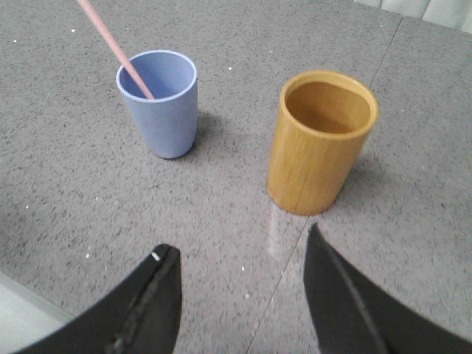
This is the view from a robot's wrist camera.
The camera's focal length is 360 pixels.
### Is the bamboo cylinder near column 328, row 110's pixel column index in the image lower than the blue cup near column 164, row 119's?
no

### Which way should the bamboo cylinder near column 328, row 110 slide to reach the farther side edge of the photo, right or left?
left

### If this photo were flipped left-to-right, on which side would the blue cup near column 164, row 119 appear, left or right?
right

